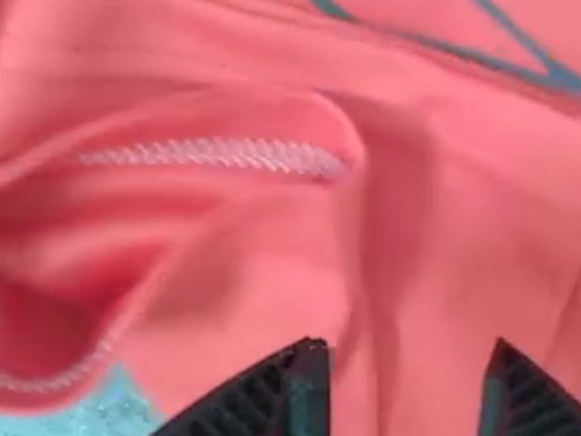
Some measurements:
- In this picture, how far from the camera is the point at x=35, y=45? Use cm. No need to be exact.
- ~13 centimetres
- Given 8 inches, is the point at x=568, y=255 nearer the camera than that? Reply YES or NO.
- YES
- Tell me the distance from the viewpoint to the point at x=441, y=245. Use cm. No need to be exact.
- ~14 centimetres
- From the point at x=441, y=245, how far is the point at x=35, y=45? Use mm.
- ~80 millimetres
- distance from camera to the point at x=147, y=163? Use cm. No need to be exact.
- ~15 centimetres
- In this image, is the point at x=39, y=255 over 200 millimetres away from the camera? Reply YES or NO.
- NO
